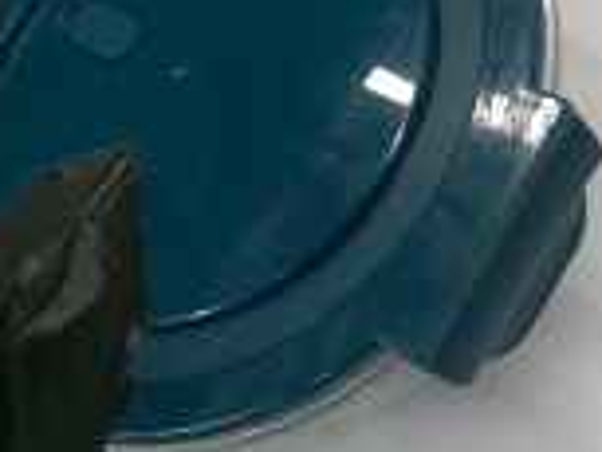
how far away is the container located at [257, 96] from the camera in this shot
6.5in
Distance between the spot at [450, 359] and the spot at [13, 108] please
4.7in
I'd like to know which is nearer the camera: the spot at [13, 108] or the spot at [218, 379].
the spot at [218, 379]
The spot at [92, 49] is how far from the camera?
7.6in
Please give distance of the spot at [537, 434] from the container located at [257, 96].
3.8in
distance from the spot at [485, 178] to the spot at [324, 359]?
1.6in
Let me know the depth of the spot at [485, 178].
5.4in
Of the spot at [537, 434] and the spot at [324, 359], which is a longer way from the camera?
the spot at [537, 434]
